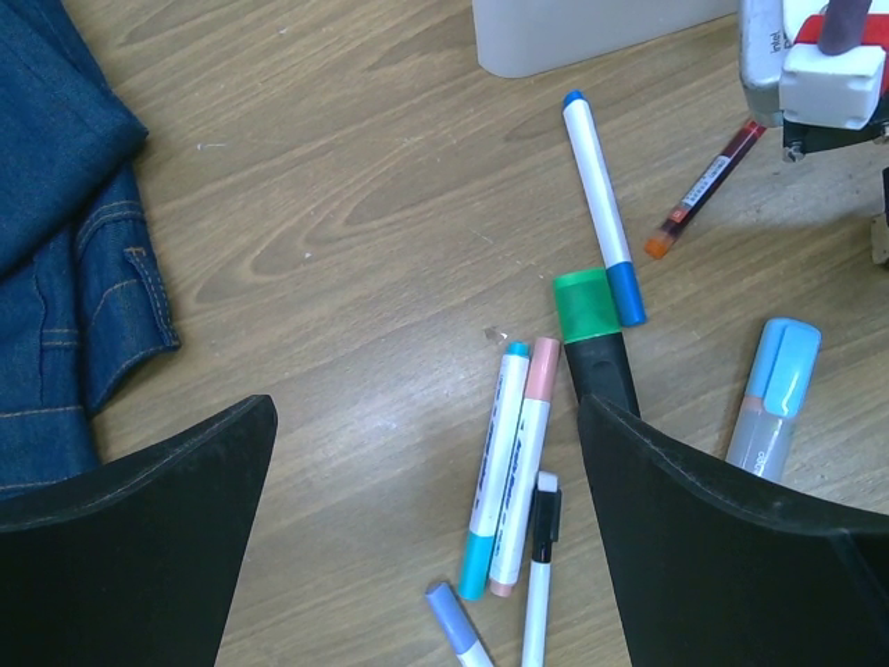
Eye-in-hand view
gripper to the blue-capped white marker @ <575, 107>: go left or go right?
Right.
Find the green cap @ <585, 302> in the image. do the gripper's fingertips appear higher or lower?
Lower.
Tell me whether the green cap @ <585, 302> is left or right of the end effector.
Right.
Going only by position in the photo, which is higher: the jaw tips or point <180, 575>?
The jaw tips.
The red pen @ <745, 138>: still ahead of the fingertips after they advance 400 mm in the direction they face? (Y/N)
N.
